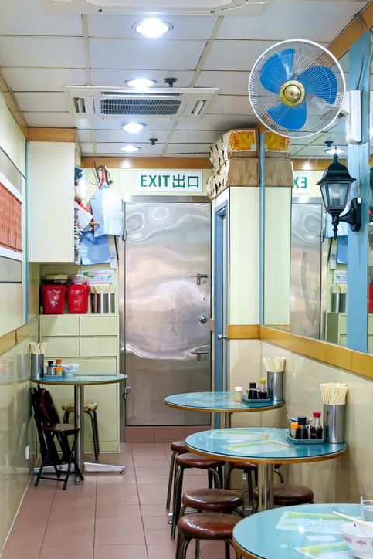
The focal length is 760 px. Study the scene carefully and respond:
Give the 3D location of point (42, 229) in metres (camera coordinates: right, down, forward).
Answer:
(-1.31, -0.45, 6.97)

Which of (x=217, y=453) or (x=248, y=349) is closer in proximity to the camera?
(x=217, y=453)

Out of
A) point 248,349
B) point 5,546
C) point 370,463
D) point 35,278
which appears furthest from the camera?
point 35,278

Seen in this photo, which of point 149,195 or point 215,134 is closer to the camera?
point 215,134

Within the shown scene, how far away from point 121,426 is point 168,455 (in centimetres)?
82

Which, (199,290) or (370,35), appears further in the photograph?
(199,290)

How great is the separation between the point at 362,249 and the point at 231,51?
1.56m

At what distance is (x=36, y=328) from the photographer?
25.6 ft

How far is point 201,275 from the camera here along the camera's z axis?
28.0 ft

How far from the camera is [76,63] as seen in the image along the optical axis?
493 cm

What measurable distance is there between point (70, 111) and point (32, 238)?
4.37 feet

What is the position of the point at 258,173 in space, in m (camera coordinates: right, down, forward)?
(0.61, -0.90, 6.54)

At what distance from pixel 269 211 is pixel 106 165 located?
2688 mm

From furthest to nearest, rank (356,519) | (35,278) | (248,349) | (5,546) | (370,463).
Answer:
(35,278) > (248,349) > (5,546) > (370,463) > (356,519)

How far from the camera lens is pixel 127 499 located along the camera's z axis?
609cm

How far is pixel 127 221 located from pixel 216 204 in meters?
1.25

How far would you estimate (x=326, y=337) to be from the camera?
4490mm

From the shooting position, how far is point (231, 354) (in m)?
6.59

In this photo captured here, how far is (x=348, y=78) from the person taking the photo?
13.8ft

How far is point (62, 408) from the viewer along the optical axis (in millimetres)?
7624

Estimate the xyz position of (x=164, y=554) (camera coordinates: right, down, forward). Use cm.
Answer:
(-14, 176, 479)

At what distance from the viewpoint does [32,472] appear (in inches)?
270

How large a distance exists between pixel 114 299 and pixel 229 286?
2010mm
